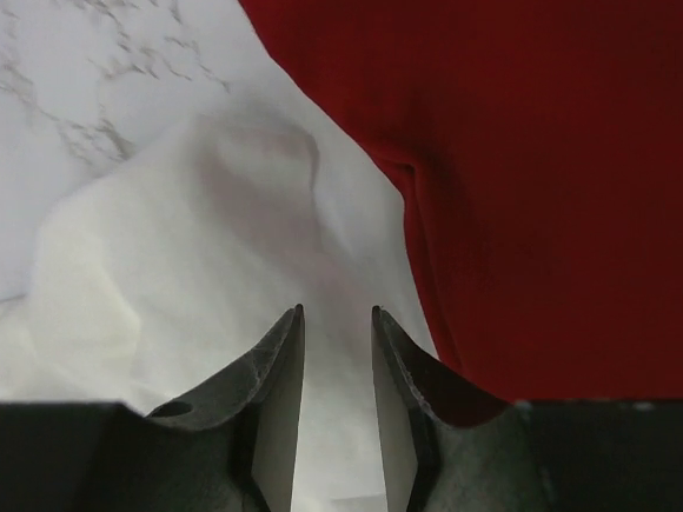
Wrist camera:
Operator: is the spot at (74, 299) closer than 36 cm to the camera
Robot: Yes.
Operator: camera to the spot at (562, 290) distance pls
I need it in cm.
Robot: The distance between the lens and the spot at (562, 290) is 15.2 cm.
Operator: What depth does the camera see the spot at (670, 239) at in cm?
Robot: Seen from the camera, the spot at (670, 239) lies at a depth of 14.3 cm.
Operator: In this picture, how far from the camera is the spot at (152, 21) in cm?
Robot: From the lens, the spot at (152, 21) is about 17.4 cm away.
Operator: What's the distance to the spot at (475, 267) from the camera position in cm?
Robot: Looking through the camera, the spot at (475, 267) is about 15.5 cm away.
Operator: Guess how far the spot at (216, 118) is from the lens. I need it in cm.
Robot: The spot at (216, 118) appears at a camera distance of 17.5 cm.
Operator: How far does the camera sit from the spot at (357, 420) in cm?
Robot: The depth of the spot at (357, 420) is 18.7 cm.
